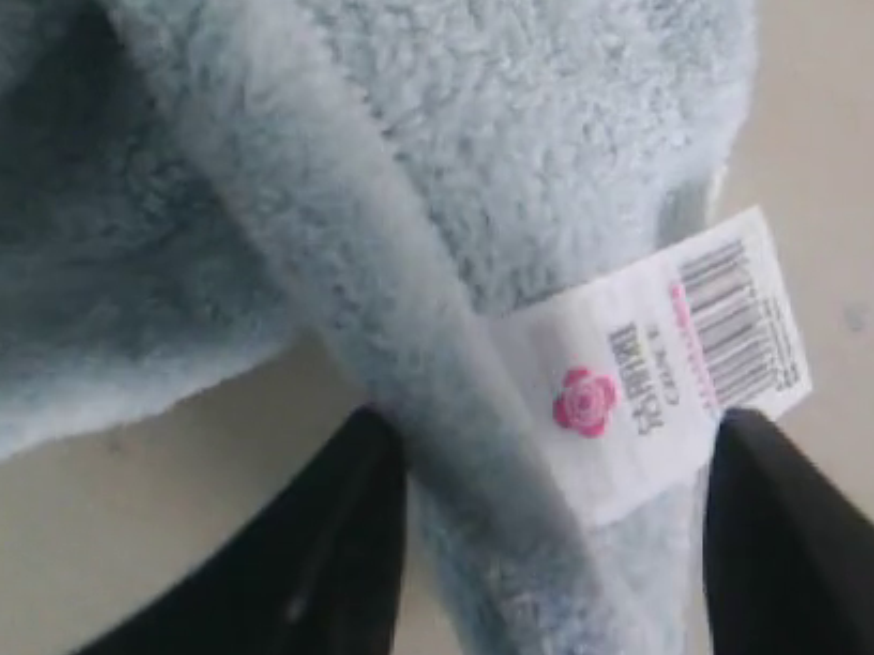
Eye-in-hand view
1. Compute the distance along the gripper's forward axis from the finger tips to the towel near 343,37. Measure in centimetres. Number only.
2
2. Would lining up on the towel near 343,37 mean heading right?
no
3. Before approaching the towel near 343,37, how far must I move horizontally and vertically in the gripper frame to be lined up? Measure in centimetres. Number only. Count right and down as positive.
[-2, -5]
